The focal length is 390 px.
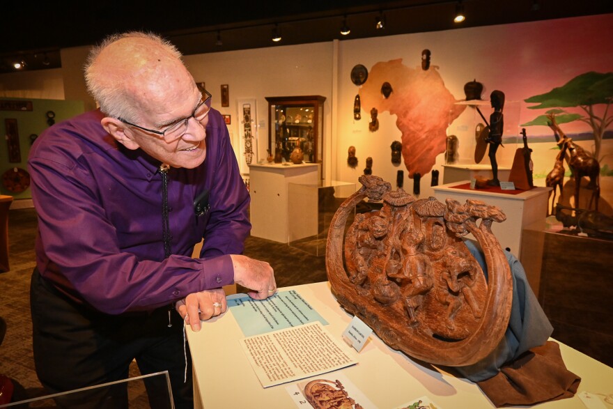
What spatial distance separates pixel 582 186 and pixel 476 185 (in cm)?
327

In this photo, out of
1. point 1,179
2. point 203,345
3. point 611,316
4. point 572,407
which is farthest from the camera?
point 1,179

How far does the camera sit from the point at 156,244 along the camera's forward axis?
4.43ft

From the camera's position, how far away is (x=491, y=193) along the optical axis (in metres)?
2.93

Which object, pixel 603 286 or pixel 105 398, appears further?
pixel 603 286

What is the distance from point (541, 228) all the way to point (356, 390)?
2.83 metres

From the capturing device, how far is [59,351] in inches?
50.7

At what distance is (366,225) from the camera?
1.29 metres

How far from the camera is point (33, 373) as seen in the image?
238 centimetres

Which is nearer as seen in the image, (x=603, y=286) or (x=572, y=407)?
(x=572, y=407)

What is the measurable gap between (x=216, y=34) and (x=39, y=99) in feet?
12.9

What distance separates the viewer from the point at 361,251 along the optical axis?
130 cm

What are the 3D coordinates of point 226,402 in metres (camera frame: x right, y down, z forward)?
(-0.19, 0.46, 0.91)

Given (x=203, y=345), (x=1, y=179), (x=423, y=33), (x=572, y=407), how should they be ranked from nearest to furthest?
(x=572, y=407) < (x=203, y=345) < (x=423, y=33) < (x=1, y=179)

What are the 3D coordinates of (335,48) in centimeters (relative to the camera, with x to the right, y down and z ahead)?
(50, -271, 684)

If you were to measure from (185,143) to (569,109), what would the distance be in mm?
5994

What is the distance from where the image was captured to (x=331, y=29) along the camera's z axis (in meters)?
6.30

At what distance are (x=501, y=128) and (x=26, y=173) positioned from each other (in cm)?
855

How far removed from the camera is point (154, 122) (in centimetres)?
105

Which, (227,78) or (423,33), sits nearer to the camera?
(423,33)

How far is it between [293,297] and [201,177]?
561 mm

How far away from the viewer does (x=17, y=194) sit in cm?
777

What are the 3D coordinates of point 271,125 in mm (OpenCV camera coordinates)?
(-671, -1502, 7531)
